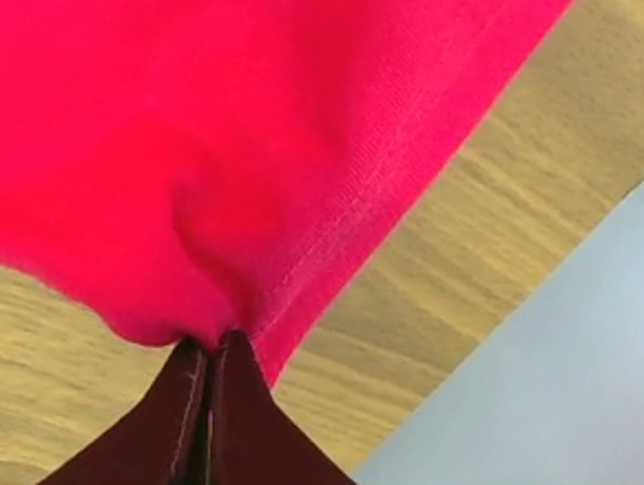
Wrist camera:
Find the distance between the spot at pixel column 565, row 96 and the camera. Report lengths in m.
0.178 m, roughly.
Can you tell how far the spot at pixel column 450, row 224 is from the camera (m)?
Close to 0.188 m.
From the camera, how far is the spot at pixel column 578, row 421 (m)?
About 0.225 m.
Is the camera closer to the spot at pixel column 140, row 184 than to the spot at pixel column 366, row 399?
Yep.
